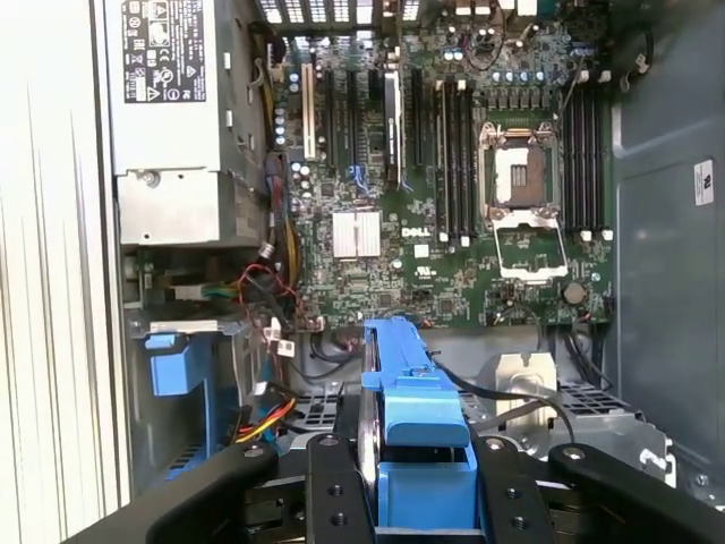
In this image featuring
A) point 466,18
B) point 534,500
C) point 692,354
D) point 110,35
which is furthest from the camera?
point 466,18

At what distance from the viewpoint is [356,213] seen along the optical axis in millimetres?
432

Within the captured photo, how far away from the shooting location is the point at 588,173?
0.439 meters

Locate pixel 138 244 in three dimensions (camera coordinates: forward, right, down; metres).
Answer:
(0.284, -0.142, -0.022)

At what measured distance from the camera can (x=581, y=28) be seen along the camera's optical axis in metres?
0.436

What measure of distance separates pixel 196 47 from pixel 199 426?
1.006 feet

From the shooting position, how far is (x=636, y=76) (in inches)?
16.14

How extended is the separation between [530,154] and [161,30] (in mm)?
334

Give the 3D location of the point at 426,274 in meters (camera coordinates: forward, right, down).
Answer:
(0.442, 0.063, -0.003)

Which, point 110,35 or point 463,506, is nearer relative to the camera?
point 463,506

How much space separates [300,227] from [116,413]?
22.6cm

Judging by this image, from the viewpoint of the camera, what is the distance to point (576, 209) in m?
0.441

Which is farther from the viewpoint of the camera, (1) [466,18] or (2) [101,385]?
(1) [466,18]

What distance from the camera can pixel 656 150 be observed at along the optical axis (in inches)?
15.07

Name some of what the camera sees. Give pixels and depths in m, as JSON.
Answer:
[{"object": "open processor socket", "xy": [521, 181], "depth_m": 0.440}]

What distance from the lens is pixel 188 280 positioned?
363 mm

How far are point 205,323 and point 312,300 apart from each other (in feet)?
0.512

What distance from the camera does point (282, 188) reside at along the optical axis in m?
0.362
